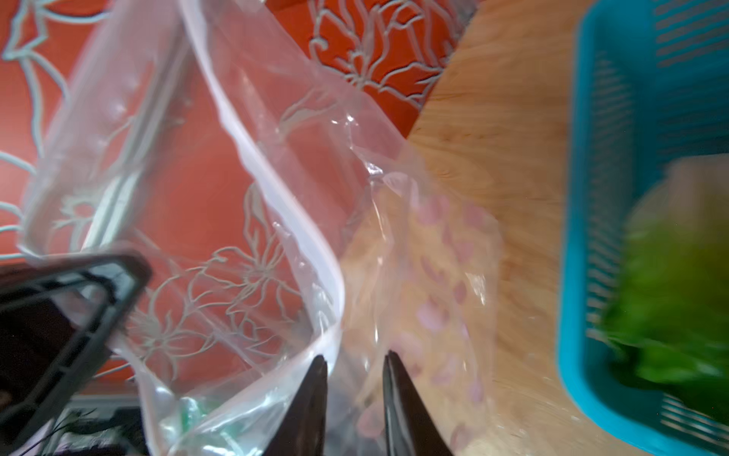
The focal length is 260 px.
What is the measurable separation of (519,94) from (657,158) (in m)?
0.19

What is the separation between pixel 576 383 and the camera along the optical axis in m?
0.17

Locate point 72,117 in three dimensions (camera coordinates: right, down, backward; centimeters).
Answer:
(-40.8, -14.0, -36.5)

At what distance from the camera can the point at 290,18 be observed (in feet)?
1.44

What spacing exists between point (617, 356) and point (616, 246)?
7.9 centimetres

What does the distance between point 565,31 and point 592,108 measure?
0.23 metres

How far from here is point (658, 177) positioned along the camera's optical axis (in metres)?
0.24

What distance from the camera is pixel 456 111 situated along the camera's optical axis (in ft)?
1.56

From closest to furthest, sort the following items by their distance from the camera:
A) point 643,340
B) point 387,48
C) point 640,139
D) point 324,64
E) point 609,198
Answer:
point 643,340
point 609,198
point 640,139
point 324,64
point 387,48

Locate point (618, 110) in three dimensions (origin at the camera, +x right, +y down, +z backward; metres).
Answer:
(0.254, -0.101, -0.246)

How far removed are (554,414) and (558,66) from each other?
40.2 centimetres

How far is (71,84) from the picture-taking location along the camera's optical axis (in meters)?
0.35

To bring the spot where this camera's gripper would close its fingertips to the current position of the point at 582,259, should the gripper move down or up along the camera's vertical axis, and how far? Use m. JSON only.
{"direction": "up", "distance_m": 0.025}

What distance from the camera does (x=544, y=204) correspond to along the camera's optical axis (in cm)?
31.6

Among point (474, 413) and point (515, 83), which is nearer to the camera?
point (474, 413)

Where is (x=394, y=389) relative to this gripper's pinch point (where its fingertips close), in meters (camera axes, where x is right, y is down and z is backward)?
(0.011, -0.005, 0.020)

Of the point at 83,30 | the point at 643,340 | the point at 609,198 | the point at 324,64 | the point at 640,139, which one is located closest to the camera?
the point at 643,340

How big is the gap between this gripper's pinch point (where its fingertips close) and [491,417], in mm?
292

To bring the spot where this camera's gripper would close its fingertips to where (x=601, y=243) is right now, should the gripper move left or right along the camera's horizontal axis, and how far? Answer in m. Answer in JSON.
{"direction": "right", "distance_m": 0.192}

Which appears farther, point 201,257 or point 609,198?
point 201,257

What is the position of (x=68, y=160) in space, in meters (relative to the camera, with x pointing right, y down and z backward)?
(-0.425, -0.084, -0.375)

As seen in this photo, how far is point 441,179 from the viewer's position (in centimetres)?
45.4

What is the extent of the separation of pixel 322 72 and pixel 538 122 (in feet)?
1.23

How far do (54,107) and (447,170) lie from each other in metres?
0.59

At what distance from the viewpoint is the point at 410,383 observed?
0.08 metres

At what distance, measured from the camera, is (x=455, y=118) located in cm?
47.3
